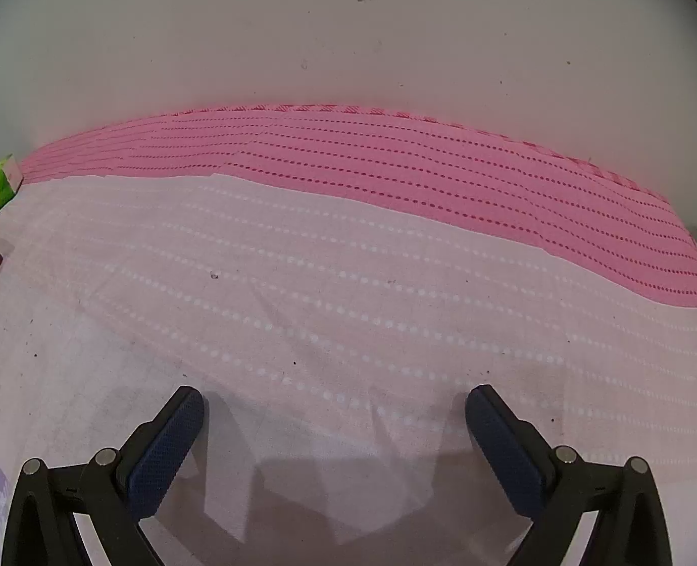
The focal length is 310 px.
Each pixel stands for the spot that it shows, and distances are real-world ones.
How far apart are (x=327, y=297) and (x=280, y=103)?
0.273 meters

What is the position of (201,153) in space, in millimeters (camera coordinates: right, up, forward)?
(-128, 116, 235)

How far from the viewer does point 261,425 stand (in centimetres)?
10.1

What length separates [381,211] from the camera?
0.588 feet

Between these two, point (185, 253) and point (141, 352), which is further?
point (185, 253)

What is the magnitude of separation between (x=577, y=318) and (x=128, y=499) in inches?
7.71

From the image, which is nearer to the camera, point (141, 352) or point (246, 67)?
point (141, 352)

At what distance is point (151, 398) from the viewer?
10.3 cm

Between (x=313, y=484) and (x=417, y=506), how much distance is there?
0.120 feet

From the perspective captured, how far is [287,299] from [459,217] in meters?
0.113

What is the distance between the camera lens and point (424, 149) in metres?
0.226

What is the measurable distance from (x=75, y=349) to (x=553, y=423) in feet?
0.760

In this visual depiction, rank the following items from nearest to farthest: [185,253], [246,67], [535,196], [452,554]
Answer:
[452,554] → [185,253] → [535,196] → [246,67]

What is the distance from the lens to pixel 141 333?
0.402 feet

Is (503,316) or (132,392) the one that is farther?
(503,316)

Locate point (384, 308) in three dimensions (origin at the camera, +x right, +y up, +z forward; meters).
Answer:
(0.016, -0.011, 0.135)

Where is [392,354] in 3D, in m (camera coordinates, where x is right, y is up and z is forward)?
(0.018, -0.028, 0.121)

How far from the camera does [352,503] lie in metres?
0.084

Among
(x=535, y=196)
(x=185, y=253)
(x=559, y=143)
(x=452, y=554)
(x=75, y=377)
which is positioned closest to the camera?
(x=452, y=554)

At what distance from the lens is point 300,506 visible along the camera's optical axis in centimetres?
8.3

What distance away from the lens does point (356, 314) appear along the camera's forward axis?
13.3cm

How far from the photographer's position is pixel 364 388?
112mm

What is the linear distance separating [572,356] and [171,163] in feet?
1.048
